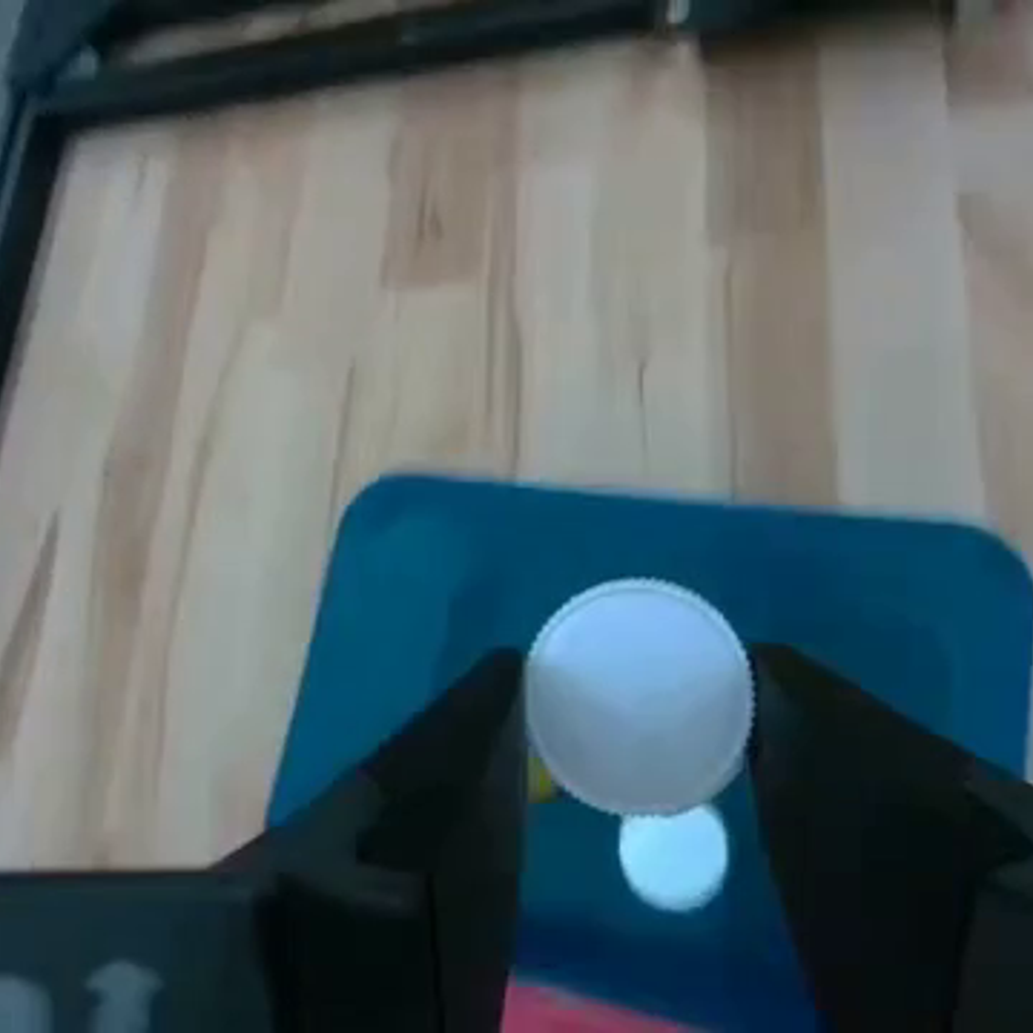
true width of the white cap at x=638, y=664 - 2.2 centimeters
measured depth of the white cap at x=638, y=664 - 9.3 centimeters
